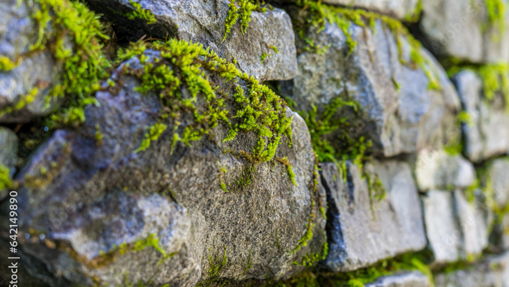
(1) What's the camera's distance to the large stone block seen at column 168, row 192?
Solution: 0.674 m
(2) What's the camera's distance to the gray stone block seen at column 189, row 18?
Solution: 0.739 m
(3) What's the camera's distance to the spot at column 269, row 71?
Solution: 0.853 m
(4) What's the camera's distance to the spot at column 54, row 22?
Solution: 0.622 m
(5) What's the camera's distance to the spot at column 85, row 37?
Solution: 0.651 m
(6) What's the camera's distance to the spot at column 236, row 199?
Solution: 0.751 m
